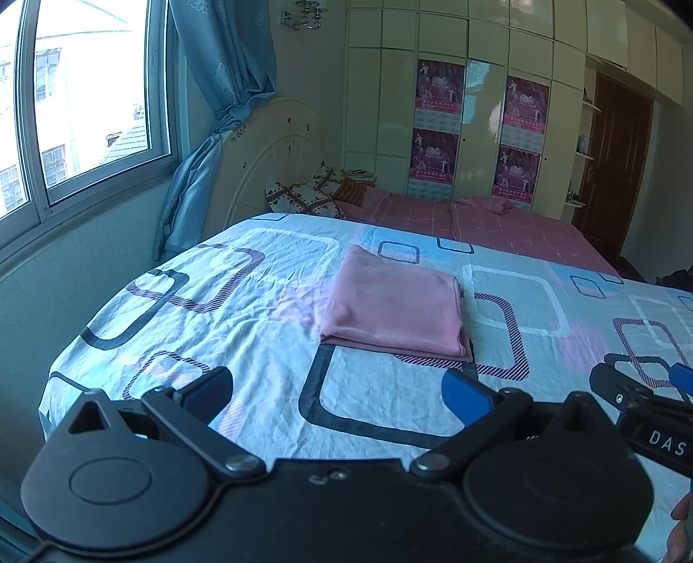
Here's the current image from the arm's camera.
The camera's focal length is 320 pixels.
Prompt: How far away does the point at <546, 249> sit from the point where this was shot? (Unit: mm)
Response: 1484 mm

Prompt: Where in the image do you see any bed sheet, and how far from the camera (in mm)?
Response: <243, 312>, 560 mm

